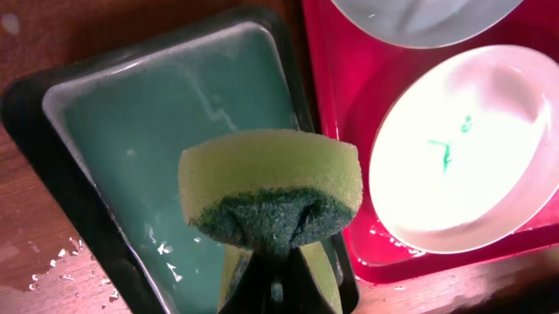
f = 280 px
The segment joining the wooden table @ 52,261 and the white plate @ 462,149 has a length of 15.2 inches.
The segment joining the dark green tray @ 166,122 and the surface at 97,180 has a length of 3.0 inches.
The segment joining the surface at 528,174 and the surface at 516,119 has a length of 2.4 inches.
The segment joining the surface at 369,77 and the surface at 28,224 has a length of 12.3 inches.
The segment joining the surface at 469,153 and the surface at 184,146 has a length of 9.9 inches.
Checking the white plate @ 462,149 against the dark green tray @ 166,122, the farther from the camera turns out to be the white plate.
